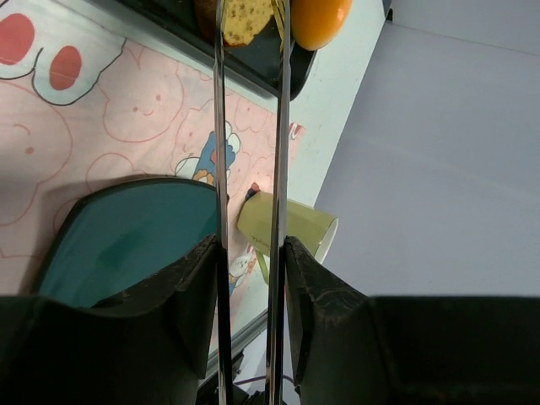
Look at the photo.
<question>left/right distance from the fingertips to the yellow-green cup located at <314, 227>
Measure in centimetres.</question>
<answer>6.2 cm to the right</answer>
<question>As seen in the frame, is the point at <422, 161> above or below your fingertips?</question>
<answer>above</answer>
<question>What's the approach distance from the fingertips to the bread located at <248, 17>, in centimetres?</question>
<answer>roughly 18.3 cm</answer>
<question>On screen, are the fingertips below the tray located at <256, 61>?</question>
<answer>yes</answer>
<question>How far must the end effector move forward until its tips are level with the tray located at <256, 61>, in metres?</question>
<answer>roughly 0.224 m</answer>
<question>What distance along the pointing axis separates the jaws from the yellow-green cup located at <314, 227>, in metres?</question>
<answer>roughly 0.139 m</answer>
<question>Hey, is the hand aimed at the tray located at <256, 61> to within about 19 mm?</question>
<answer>no</answer>
